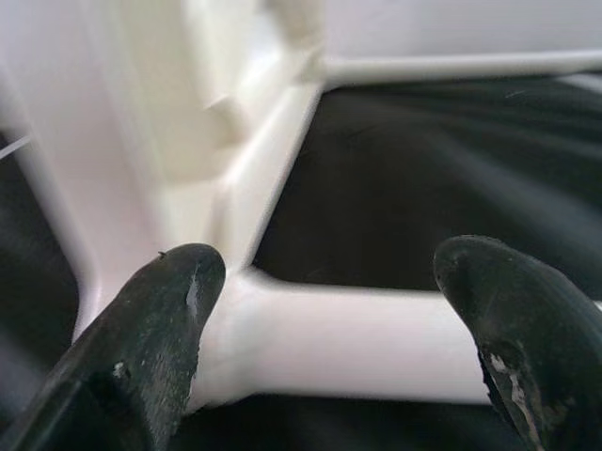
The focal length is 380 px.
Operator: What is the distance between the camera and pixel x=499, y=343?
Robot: 0.074 meters.
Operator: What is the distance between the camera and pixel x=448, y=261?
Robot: 0.092 meters.
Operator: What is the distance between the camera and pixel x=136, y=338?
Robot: 0.061 meters.
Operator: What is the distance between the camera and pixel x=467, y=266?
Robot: 0.086 meters.
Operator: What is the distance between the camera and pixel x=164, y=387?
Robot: 0.067 meters.
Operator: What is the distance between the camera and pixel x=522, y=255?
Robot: 0.078 meters.
